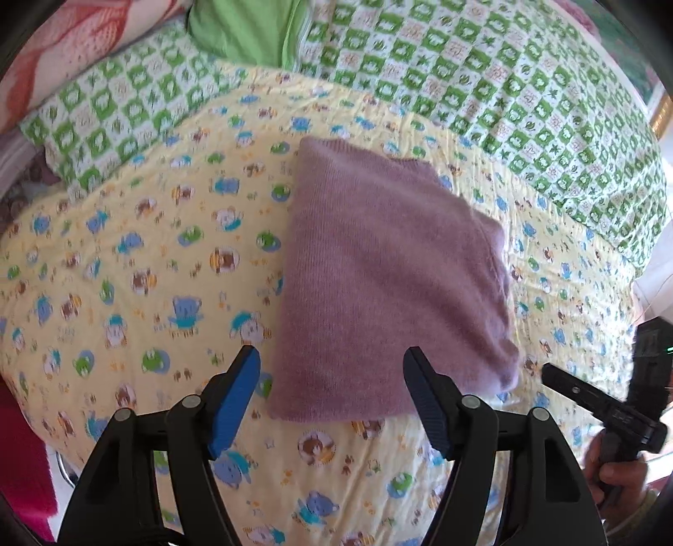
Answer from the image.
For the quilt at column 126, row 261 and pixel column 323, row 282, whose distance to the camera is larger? the quilt at column 126, row 261
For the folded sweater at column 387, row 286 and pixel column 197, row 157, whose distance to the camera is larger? pixel column 197, row 157
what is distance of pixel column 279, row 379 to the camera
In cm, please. 17.6 centimeters
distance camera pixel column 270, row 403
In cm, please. 18.2 centimeters
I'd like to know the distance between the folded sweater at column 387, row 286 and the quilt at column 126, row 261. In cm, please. 26.3 centimeters
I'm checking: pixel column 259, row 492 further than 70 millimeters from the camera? yep
